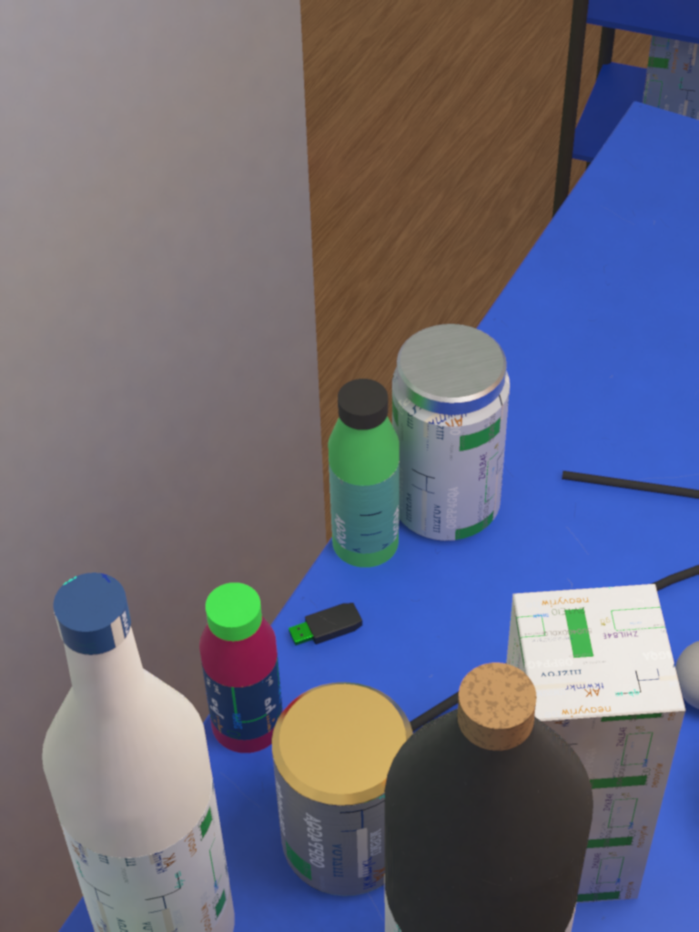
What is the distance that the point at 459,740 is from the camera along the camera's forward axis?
643 mm

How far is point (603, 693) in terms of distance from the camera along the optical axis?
2.510 ft

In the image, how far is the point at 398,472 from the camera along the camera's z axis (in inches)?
39.88

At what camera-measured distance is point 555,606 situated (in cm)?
79.8

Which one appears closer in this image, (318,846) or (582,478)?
(318,846)

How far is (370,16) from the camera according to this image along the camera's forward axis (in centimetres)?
302.3

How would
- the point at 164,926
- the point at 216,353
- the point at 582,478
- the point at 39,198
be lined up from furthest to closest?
the point at 216,353
the point at 39,198
the point at 582,478
the point at 164,926

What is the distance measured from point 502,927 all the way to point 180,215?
885 mm

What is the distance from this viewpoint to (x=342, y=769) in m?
0.84

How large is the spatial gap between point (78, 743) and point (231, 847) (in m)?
0.23

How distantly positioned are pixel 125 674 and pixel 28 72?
0.60m

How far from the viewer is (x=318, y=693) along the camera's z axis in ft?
2.85

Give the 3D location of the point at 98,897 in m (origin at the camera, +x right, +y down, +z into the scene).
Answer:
(-0.124, 0.214, 0.809)

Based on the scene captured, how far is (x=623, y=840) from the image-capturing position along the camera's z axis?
33.57 inches

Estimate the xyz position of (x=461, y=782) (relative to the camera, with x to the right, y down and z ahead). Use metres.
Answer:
(0.044, 0.125, 0.646)

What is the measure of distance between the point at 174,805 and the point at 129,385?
764 mm

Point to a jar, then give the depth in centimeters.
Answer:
(450, 430), 98.4 centimeters

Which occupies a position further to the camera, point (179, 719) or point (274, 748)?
point (274, 748)
